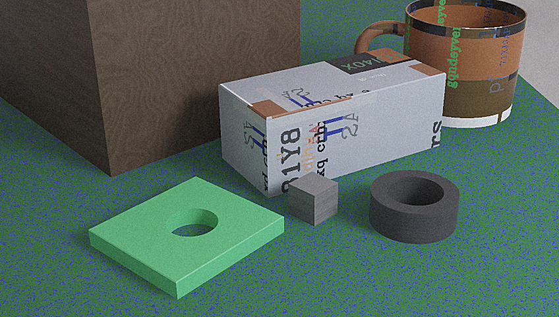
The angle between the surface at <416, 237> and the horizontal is 90 deg.
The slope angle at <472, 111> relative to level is 87 deg.
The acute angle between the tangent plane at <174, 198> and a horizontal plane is 0 deg.
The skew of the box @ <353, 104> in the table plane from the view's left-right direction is 30 deg.
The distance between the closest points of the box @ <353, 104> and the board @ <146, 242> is 2.0 centimetres.
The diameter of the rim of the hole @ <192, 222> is 2.8 centimetres.
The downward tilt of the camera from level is 27 deg.
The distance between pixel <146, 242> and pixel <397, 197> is 14.6 centimetres.
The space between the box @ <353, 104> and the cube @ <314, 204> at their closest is 1.5 centimetres.
